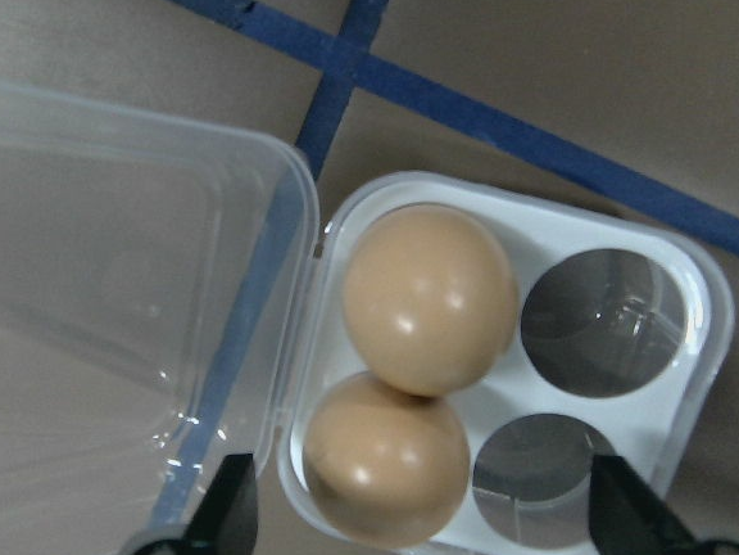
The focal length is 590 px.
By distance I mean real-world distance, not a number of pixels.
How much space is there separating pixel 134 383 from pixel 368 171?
0.104 m

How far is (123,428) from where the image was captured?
19.9 centimetres

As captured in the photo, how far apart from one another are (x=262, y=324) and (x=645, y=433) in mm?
112

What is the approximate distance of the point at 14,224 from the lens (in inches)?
7.34

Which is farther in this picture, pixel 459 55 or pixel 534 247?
pixel 459 55

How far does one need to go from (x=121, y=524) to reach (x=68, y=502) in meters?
0.020

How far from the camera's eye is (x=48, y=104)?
0.587 ft

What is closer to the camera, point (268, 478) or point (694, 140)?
point (694, 140)

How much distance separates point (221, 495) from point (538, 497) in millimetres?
108

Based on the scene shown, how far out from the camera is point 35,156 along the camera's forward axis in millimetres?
181

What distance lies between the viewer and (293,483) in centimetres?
16.3

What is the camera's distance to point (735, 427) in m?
0.186

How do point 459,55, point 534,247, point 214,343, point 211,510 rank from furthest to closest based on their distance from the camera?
1. point 214,343
2. point 459,55
3. point 534,247
4. point 211,510

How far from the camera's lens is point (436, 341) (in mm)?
127

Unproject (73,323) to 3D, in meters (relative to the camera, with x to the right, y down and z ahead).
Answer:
(-0.096, 0.015, 0.192)

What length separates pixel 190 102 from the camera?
0.177m

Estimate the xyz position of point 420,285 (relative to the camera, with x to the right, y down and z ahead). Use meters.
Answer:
(0.011, 0.002, 0.127)

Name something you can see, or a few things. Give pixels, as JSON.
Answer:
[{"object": "clear four-hole egg tray", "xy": [705, 307]}]
